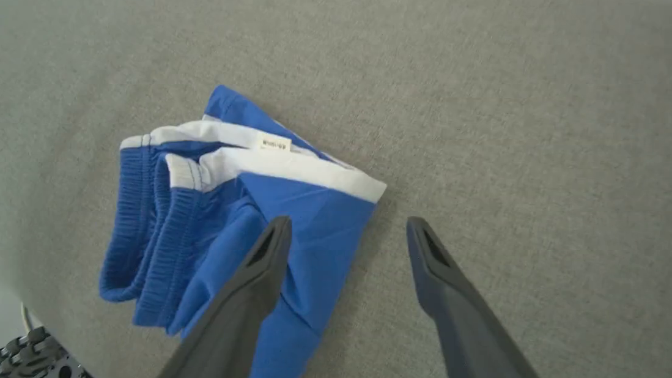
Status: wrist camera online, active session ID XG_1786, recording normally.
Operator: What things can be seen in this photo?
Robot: Blue and white garment, gripper fingers, grey-brown surface, dark speckled object
Operator: how far is it the small white label near x=274, y=144 to the spot at x=618, y=251
Reply in plain English.
Robot: The distance is about 21.7 centimeters.
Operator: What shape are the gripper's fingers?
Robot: They are long and narrow, with blunt, rounded tips.
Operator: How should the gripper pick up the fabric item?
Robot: Pinch a raised fold of the cloth and lift it slowly so it doesn't slip out.
Operator: What distance separates the spot at x=412, y=146 from the camera? Reply in plain English.
Robot: The depth is 21.2 centimeters.
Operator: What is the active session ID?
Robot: XG_1786
